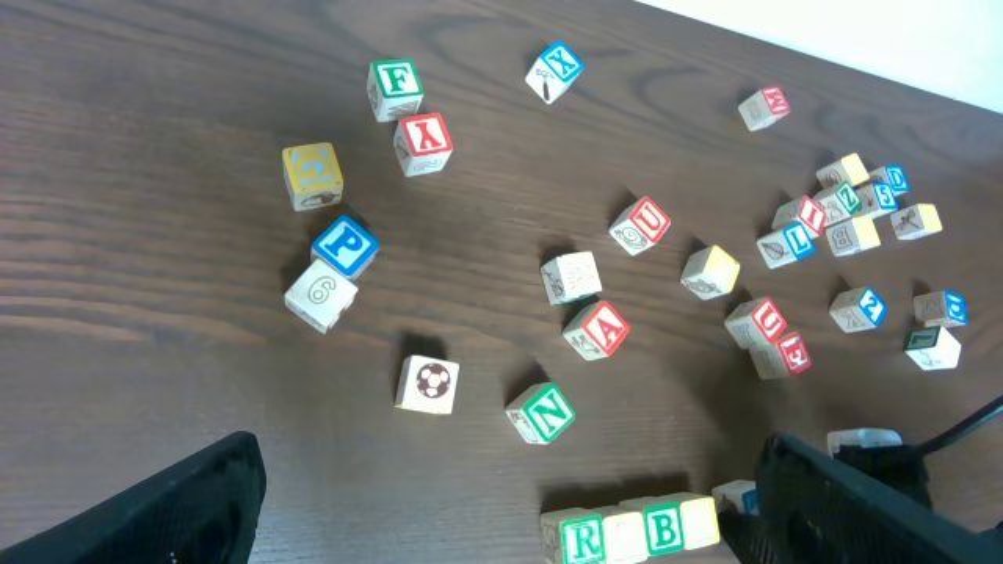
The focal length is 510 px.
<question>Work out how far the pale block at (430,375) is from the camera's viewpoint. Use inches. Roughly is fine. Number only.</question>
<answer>12</answer>
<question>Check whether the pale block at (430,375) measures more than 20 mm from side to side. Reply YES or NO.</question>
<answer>YES</answer>
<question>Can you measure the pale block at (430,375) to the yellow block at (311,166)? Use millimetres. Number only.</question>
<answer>147</answer>
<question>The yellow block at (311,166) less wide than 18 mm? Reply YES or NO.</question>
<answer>NO</answer>
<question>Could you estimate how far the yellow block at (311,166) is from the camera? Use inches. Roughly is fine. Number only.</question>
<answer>12</answer>
